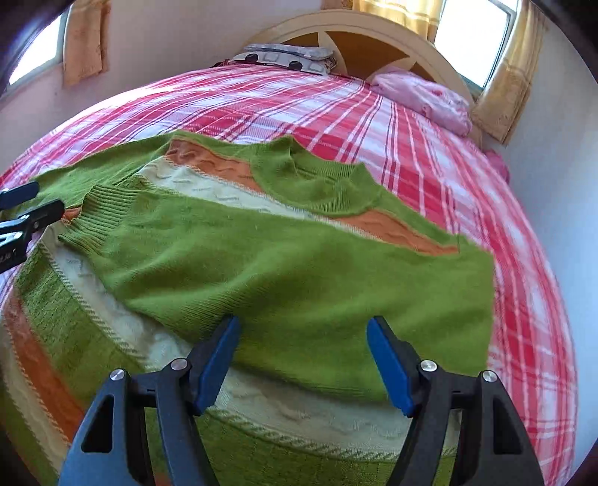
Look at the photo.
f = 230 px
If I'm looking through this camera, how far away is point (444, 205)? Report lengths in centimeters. Its depth is about 26.7 cm.
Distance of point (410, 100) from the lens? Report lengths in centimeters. Looks like 80.9 cm.
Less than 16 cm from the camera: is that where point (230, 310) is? yes
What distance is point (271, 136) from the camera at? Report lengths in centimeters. Somewhere near 28.5 cm.
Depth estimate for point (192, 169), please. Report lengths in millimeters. Around 205 mm.
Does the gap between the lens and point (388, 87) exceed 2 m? no
